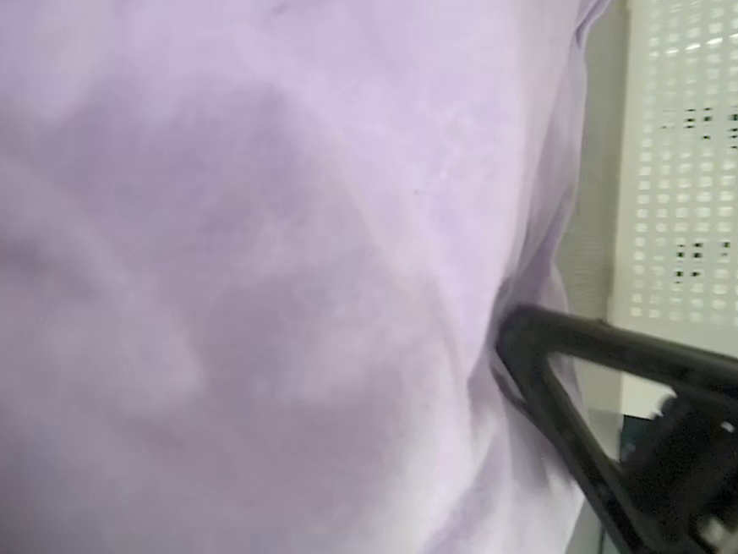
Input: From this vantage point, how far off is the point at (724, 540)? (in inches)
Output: 5.7
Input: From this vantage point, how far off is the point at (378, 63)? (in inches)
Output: 3.0
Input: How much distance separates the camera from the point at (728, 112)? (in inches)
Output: 17.0
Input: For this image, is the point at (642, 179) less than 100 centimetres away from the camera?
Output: Yes.
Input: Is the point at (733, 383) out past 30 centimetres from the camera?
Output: No.
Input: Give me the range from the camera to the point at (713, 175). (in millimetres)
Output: 437
